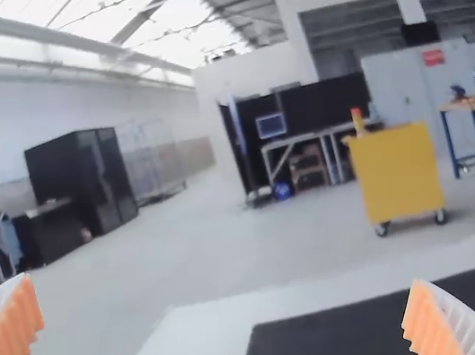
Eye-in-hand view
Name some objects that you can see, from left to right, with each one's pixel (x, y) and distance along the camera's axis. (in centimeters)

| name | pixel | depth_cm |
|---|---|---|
| black cabinet | [47, 233] | 621.9 |
| black cabinet | [87, 168] | 683.2 |
| wire mesh cage | [152, 160] | 898.4 |
| computer monitor | [269, 125] | 704.8 |
| blue ball | [282, 192] | 700.6 |
| yellow tool cart | [395, 168] | 393.6 |
| computer monitor | [426, 32] | 650.8 |

